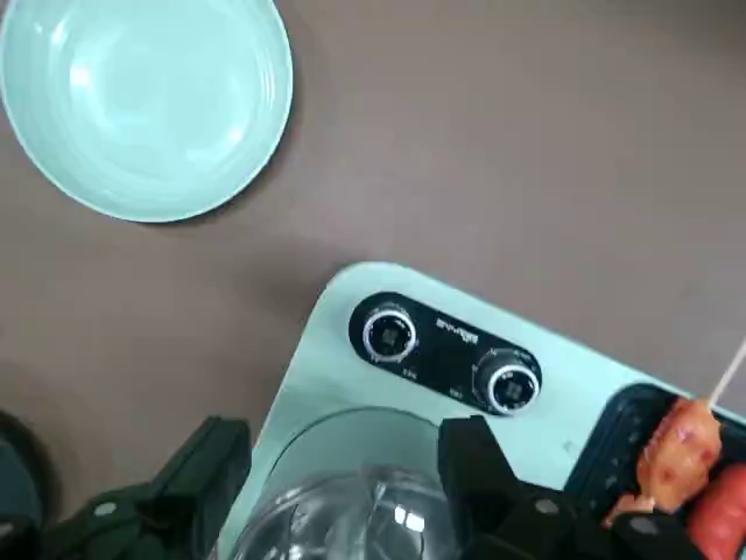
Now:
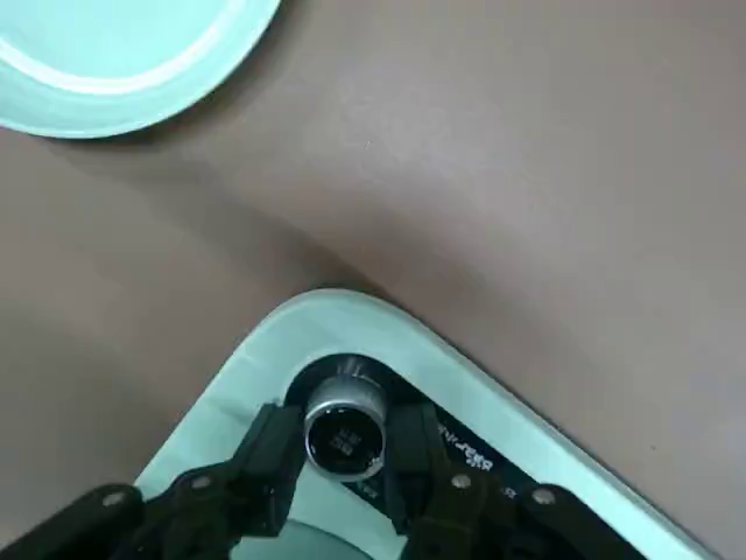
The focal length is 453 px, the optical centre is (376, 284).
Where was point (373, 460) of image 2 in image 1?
[409, 343]
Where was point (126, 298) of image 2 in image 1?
[229, 310]
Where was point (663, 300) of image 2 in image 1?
[564, 227]
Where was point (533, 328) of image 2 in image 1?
[489, 265]
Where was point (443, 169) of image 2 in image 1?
[408, 181]
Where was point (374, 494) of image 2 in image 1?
[415, 375]
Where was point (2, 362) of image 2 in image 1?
[155, 374]
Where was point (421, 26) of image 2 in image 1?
[374, 103]
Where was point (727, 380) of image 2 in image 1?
[620, 267]
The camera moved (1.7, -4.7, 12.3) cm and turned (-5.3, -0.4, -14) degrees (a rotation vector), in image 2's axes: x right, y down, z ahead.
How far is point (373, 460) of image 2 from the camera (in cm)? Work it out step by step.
Match in image 1: (409, 343)
Lens distortion: small
Without the rotation = (409, 343) rotated by (5.3, 0.4, 14) degrees = (402, 308)
Parallax in y = 308 - 460 = -152 px
Pixels from centre = 308 - 284 = 24 px
Depth = (focal length · move down - pixels from centre · move ahead) / parallax = (453 · (-4.7) - 24 · 12.3) / (-152) = (-2129.1 - 295.2) / (-152) = -2424.3 / (-152) = 15.9 cm
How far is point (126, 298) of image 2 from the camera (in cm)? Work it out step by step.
Match in image 1: (229, 310)
Lens distortion: small
Without the rotation = (229, 310) rotated by (5.3, 0.4, 14) degrees = (235, 232)
Parallax in x = 235 - 126 = 109 px
Pixels from centre = 235 - 376 = -141 px
Depth = (focal length · move right - pixels from centre · move ahead) / parallax = (453 · 1.7 - (-141) · 12.3) / 109 = (770.1 - (-1734.3)) / 109 = 2504.4 / 109 = 23.0 cm
